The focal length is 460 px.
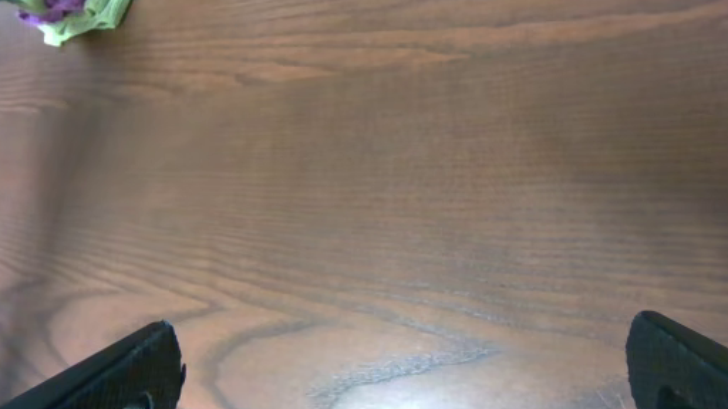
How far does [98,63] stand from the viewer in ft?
1.697

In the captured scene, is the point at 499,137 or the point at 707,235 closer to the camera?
the point at 707,235

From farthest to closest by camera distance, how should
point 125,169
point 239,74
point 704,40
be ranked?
1. point 125,169
2. point 239,74
3. point 704,40

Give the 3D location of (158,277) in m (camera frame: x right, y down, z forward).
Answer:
(-0.162, 0.058, 0.378)

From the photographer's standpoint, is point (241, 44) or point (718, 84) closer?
point (718, 84)

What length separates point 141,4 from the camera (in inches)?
20.13

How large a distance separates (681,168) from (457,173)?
0.118m

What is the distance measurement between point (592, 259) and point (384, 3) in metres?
0.236

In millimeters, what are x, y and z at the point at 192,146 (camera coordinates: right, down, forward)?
(-146, -50, 403)

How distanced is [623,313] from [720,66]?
13.8 cm

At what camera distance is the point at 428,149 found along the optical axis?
0.292 metres

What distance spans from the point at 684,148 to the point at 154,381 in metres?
0.249

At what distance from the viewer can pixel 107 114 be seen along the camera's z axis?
0.479m

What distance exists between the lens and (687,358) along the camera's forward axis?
0.072 meters

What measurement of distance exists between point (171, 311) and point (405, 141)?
22.0cm

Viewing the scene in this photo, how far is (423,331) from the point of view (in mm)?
263

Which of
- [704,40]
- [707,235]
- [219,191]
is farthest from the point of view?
[219,191]

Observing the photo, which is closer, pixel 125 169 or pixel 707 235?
pixel 707 235

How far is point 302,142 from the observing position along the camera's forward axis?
13.57 inches

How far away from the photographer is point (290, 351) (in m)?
0.301

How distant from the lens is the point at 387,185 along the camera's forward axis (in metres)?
0.300

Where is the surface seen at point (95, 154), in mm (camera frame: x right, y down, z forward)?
(-265, -51, 469)

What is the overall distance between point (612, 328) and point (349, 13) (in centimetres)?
28.6
